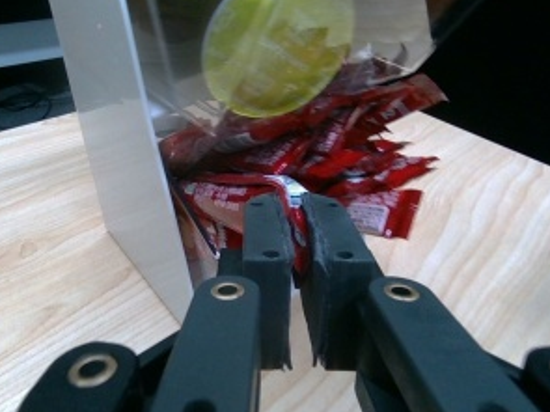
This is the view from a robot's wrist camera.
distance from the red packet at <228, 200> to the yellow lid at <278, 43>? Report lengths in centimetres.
About 5.8 centimetres.
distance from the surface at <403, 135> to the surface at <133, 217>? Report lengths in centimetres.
About 30.8 centimetres.
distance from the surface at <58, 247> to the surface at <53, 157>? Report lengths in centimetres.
About 11.8 centimetres.
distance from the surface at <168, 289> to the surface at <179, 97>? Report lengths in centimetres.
About 11.6 centimetres.
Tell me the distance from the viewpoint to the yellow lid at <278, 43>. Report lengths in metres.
It's roughly 0.125 metres from the lens.
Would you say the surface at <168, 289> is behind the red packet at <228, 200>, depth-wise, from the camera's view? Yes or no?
Yes
